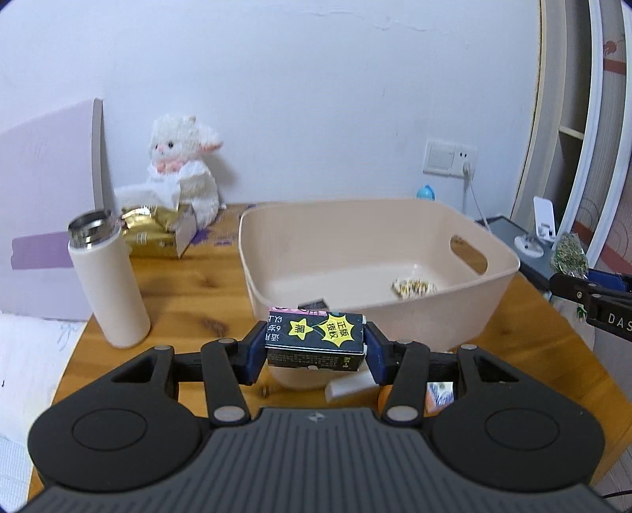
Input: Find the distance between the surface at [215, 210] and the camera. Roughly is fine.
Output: Maybe 59 cm.
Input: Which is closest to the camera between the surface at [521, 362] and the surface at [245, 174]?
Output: The surface at [521, 362] is closest.
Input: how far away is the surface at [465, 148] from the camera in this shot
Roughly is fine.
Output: 70 cm or so.
